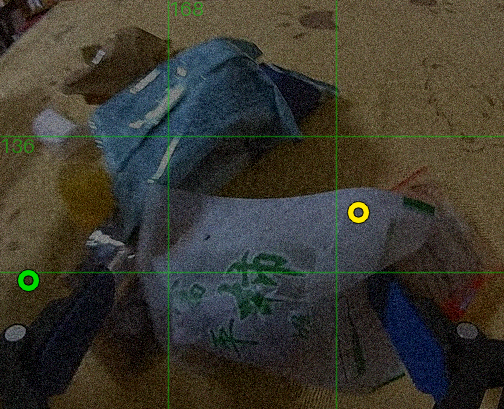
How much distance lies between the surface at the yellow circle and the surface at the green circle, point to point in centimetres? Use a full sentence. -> Between the surface at the yellow circle and the surface at the green circle, the distance is 17.9 centimetres.
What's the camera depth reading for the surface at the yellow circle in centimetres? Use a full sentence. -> The depth at the surface at the yellow circle is 9.7 centimetres.
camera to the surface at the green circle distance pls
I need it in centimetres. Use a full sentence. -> The z-distance from the camera to the surface at the green circle is 14.9 centimetres.
